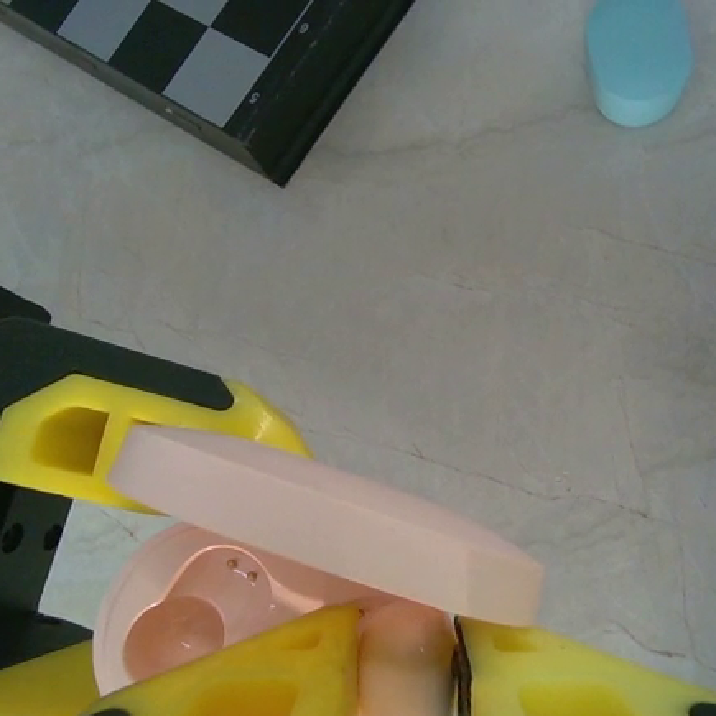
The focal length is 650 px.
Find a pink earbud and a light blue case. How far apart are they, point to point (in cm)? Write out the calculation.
Pink earbud: pixel (405, 693), depth ~ 8.3 cm
Light blue case: pixel (639, 56), depth ~ 27.5 cm
Offset in the image plane ~ 21.1 cm
Depth offset = 27.5 - 8.3 = 19.2 cm
Straight-line distance = sqrt(offset in the image plane**2 + depth offset**2) = sqrt(21.1**2 + 19.2**2) = 28.5 cm
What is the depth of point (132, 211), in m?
0.35
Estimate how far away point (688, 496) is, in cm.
26.1
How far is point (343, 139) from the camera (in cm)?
32.8
